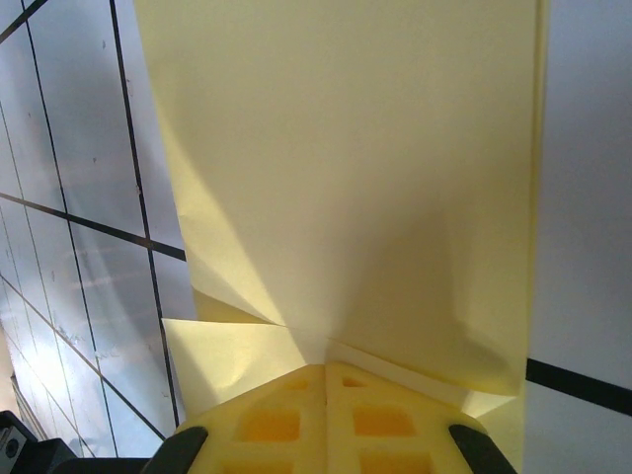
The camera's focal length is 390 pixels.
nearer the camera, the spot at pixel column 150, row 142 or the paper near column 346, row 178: the paper near column 346, row 178
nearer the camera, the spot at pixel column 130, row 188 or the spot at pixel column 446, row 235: the spot at pixel column 446, row 235
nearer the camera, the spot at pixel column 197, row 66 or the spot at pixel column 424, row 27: the spot at pixel column 424, row 27
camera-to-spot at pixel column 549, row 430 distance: 6.2 centimeters
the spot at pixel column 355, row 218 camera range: 7.9 centimeters
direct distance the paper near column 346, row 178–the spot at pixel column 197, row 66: 5.6 centimeters
